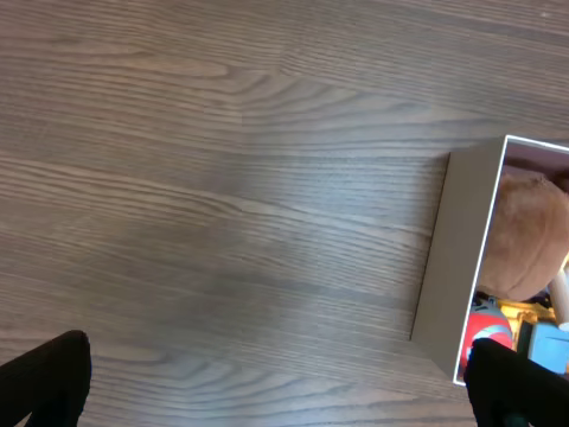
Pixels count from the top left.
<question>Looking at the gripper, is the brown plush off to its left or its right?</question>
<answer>Right</answer>
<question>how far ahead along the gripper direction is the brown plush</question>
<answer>7.8in</answer>
